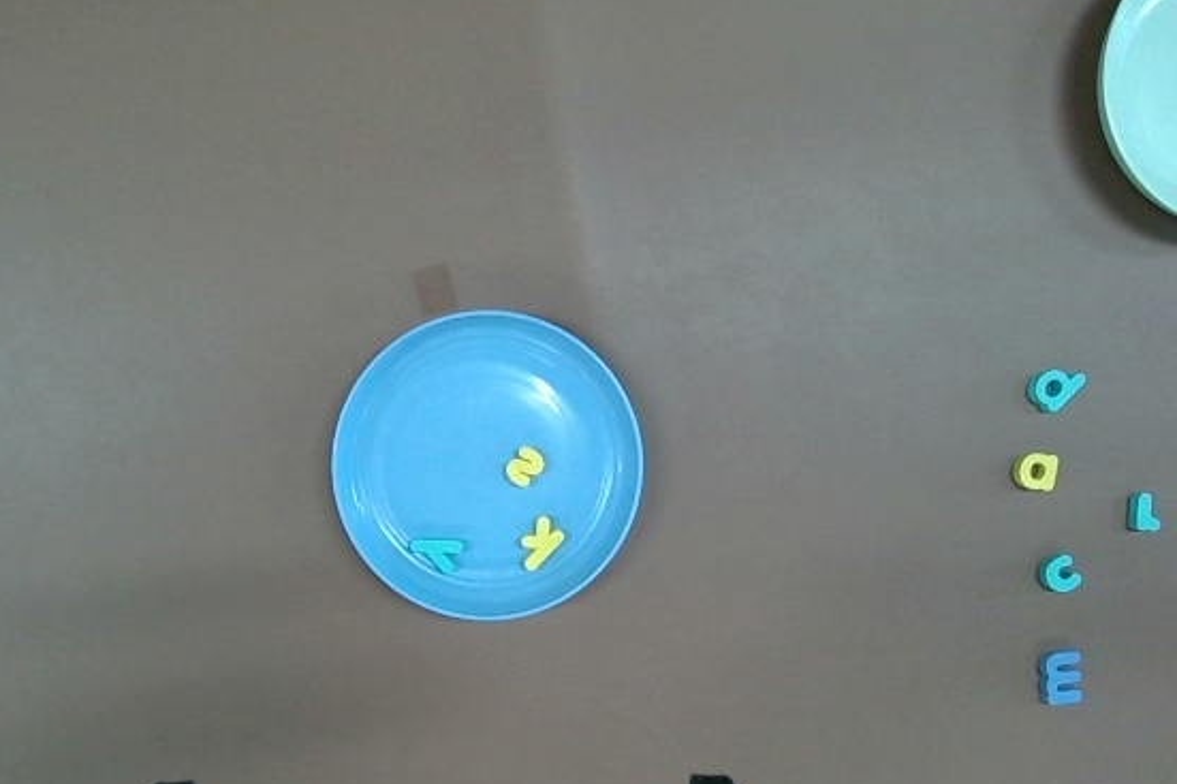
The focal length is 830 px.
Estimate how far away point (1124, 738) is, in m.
0.571
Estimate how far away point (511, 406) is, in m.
0.540
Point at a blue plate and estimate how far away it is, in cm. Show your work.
Location: (473, 387)
Edge pixels: (334, 465), (641, 465)
Size in pixels = 641 - 334 = 307 px
Physical size: about 19.6 cm
Distance = focal length * physical size / size in pixels = 830 * 19.6 / 307 = 53.0 cm
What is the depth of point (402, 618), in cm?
55.9
